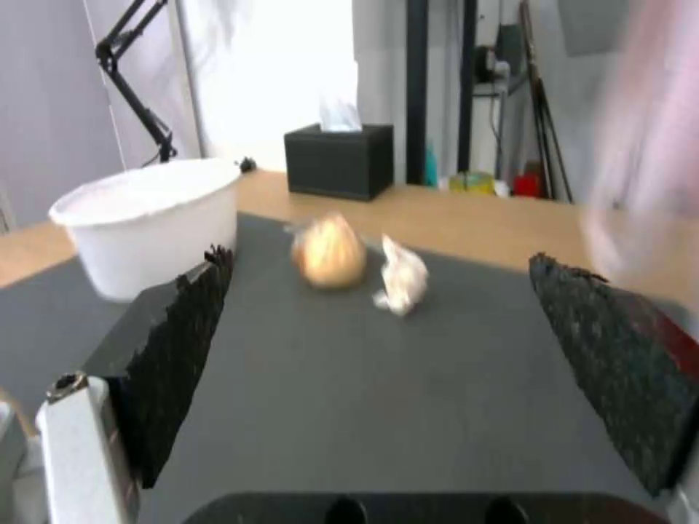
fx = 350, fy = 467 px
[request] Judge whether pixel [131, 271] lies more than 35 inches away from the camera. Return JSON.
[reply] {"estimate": false}
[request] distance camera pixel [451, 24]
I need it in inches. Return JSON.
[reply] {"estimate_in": 48.6}
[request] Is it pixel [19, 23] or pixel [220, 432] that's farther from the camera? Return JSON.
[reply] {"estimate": "pixel [19, 23]"}
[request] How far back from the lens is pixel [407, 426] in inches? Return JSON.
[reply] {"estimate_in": 11.5}
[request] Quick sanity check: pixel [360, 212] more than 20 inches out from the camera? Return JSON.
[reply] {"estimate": true}
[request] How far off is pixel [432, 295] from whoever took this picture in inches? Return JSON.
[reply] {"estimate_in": 17.0}
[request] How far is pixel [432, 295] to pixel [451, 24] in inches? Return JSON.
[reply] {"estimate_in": 41.9}
